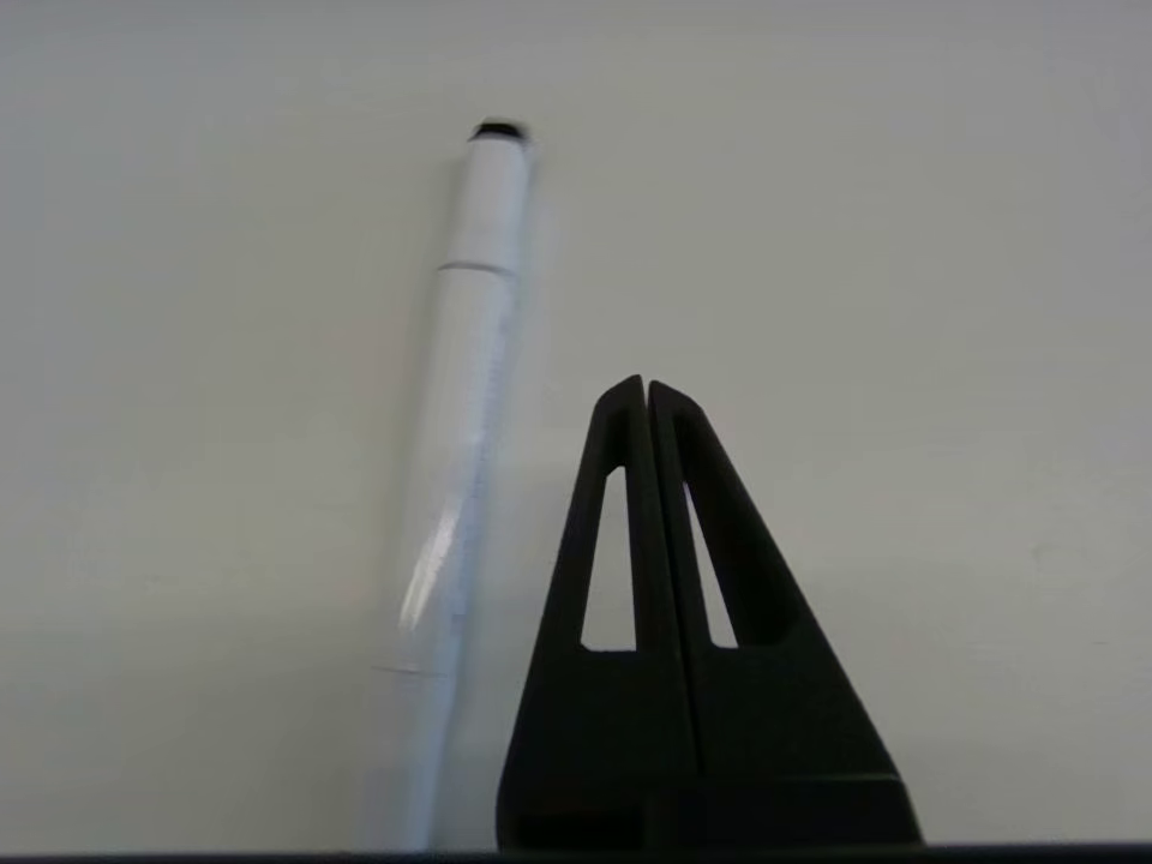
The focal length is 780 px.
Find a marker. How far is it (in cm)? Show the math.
Location: (414, 673)
Endpoints: (407, 480), (477, 492)
Apparent size = sqrt((477 - 407)^2 + (492 - 480)^2) = 71 px
True size ≈ 1.5 cm
Depth = focal length * true size / apparent size = 780 * 1.5 / 71 = 16.5 cm
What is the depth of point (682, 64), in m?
0.21
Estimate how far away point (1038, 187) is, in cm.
20.2
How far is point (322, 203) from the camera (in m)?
0.19
